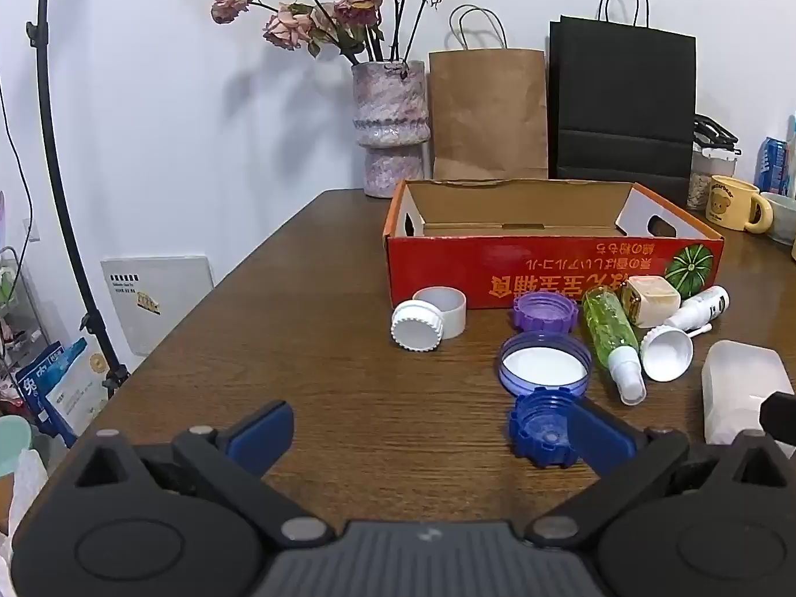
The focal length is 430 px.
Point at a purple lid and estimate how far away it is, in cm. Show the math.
Position in the image: (544, 313)
Edges: (512, 310), (577, 314)
Span in the image = √((577 − 512)² + (314 − 310)²) = 65 px
Physical span ≈ 5.4 cm
Depth = focal length × physical span / span in the image = 430 × 5.4 / 65 = 35.7 cm
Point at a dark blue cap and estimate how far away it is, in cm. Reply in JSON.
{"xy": [542, 430], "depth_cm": 24.4}
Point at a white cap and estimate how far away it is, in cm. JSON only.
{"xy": [429, 317], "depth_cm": 31.8}
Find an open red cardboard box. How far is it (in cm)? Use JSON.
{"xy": [550, 274], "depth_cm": 37.3}
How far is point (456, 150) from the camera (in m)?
0.75
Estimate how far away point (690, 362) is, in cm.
30.2
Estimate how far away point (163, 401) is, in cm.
28.0
